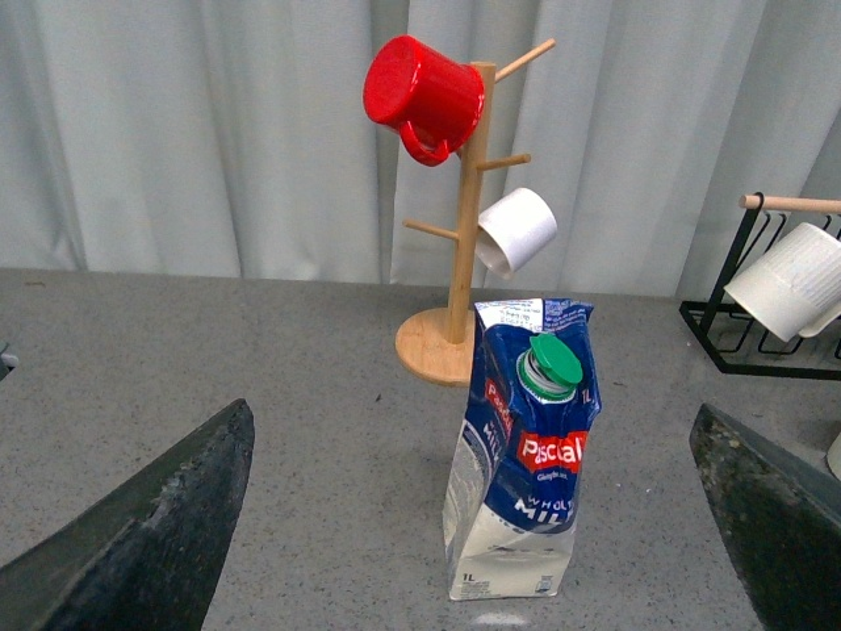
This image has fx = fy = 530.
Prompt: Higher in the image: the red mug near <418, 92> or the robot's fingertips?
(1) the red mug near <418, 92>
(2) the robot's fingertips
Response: 1

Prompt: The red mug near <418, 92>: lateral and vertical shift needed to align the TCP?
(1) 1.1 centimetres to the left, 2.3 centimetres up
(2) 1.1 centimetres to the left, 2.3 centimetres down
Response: 1

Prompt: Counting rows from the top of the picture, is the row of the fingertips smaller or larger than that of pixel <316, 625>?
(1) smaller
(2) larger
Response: 1

